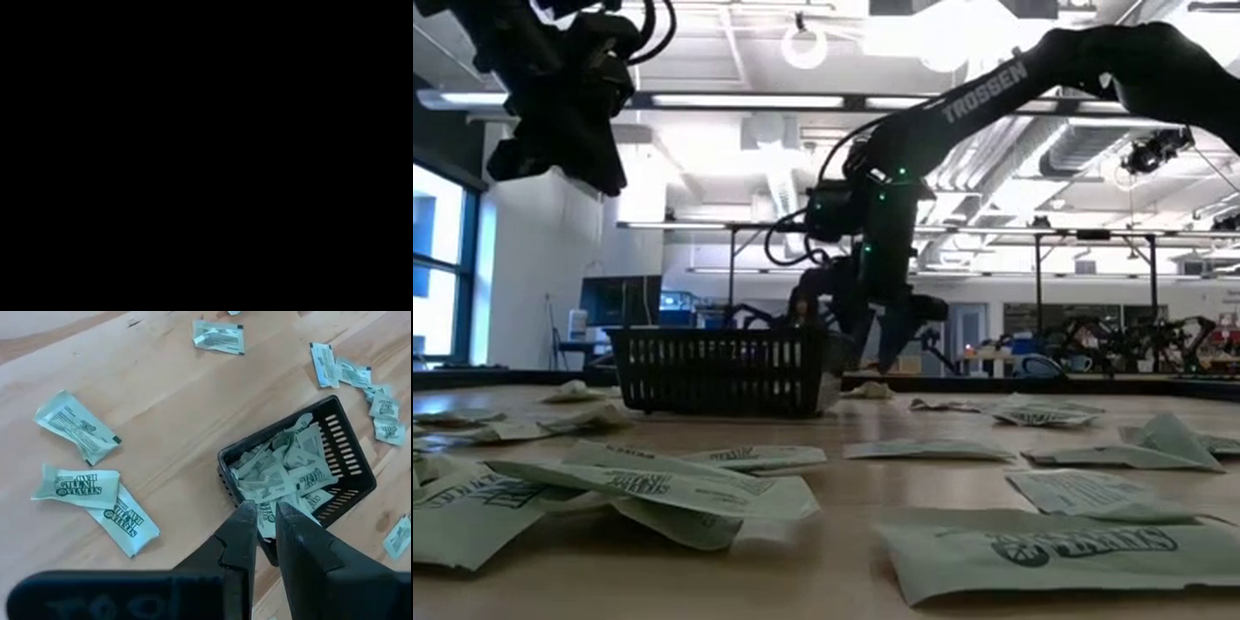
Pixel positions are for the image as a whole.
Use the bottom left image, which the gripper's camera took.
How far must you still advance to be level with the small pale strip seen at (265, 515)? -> The small pale strip seen at (265, 515): 14.8 cm.
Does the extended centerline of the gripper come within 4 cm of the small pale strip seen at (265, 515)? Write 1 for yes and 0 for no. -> 0
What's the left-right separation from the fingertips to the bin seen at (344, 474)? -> 10.6 cm to the right, approximately.
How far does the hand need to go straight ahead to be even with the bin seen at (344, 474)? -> Around 20.3 cm forward.
